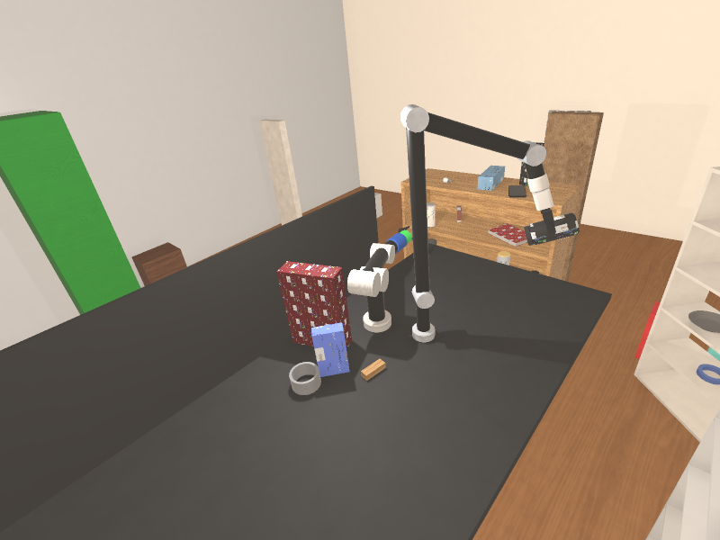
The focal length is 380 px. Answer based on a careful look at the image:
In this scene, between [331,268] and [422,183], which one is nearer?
[422,183]

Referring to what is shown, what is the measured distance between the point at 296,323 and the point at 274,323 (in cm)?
52.3

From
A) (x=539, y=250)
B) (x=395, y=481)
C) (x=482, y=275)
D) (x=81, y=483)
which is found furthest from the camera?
(x=539, y=250)

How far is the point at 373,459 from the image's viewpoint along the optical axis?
94.0cm

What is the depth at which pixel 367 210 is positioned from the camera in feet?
6.717

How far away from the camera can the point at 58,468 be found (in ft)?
4.123

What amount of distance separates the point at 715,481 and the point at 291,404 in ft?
3.368

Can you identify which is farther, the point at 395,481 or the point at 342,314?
the point at 342,314

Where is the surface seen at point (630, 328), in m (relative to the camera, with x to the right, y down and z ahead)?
(1.731, 0.371, 2.422)

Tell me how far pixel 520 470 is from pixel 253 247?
153.7 cm

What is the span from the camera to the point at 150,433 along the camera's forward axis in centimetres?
107.2

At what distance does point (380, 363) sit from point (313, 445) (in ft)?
1.060

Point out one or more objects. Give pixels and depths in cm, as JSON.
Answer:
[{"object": "block", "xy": [373, 369], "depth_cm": 117.5}, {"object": "box", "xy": [330, 349], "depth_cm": 114.7}]

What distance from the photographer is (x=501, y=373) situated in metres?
1.138

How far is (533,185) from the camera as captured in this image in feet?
3.649

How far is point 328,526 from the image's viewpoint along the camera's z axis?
0.816 m

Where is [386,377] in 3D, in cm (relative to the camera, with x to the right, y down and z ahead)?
(8.2, 33.2, 116.9)

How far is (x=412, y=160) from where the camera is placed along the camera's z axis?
3.269 feet
